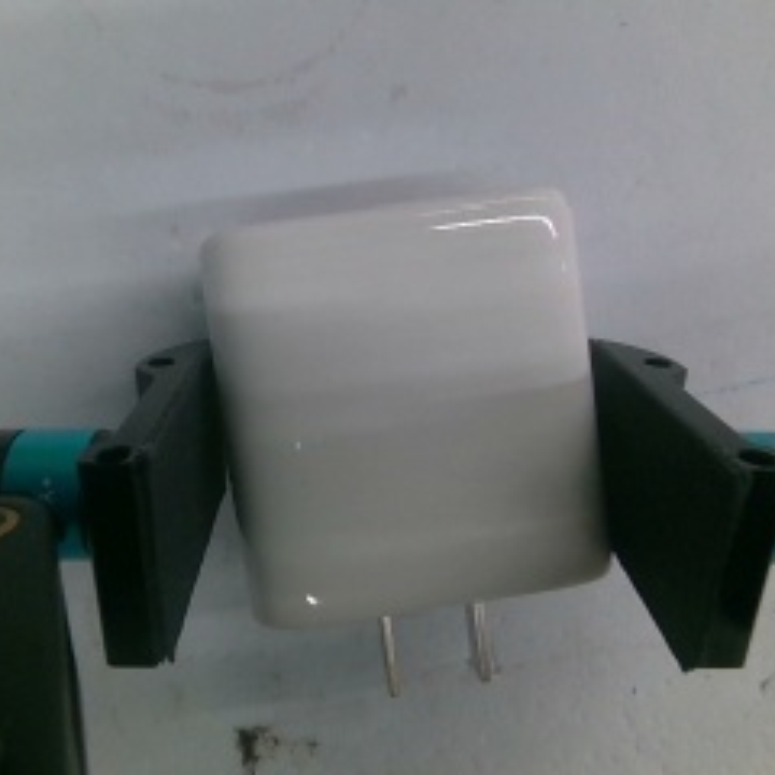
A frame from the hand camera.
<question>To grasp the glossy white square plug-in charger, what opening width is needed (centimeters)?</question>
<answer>4.1</answer>
